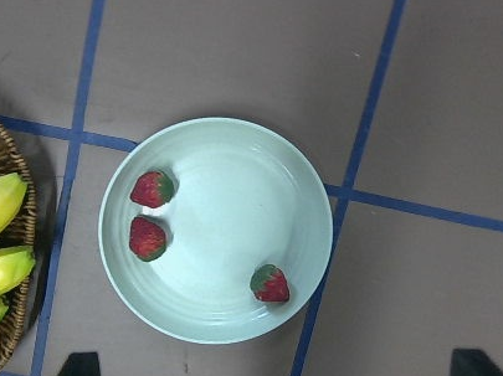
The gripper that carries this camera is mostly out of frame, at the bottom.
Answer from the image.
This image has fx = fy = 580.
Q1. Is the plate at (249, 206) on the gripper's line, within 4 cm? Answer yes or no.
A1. yes

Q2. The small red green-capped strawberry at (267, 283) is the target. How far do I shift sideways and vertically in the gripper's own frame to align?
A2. right: 1.1 cm and down: 8.2 cm

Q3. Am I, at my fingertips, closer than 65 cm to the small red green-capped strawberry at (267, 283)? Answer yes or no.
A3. yes

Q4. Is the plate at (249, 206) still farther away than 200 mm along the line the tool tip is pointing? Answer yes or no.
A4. yes

